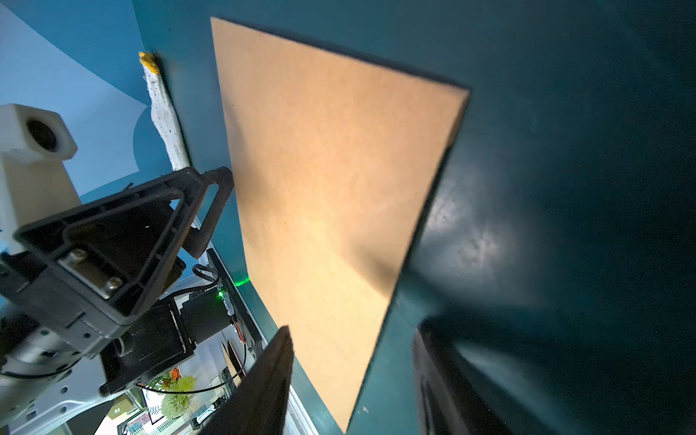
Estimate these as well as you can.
In camera coordinates, the spot at [181, 314] has a depth of 350 mm.
The spot at [302, 334] lies at a distance from the spot at [425, 220] of about 161 mm.
distance from the spot at [319, 30] to the spot at [167, 229] is roughly 125 mm
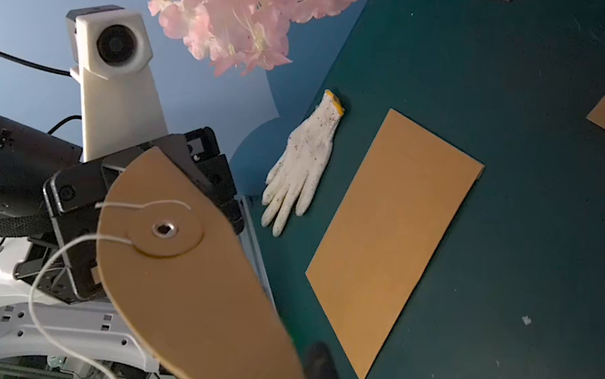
In camera coordinates, the spot at [392, 274] has a depth of 489 mm.
The spot at [165, 268] lies at a distance from the spot at [184, 229] of about 11 mm.
distance from the spot at [95, 157] to the spot at [392, 274] is roughly 342 mm
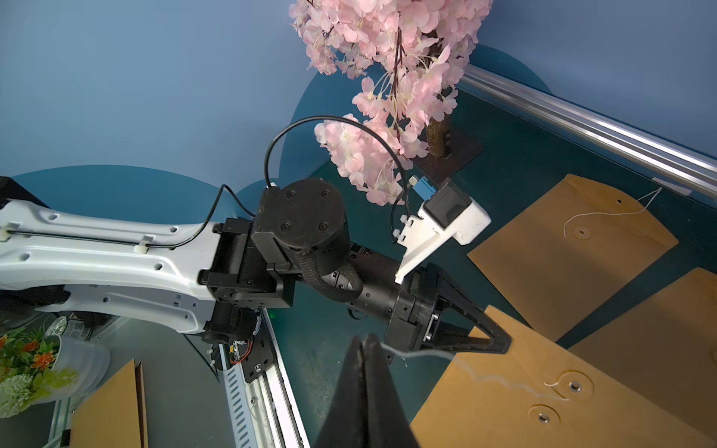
In camera coordinates, the spot at [326, 370] has a depth of 472 mm.
The spot at [233, 263] lies at a distance from the spot at [326, 370] of about 336 mm.
distance from the spot at [284, 325] to the spot at [550, 160] is roughly 653 mm
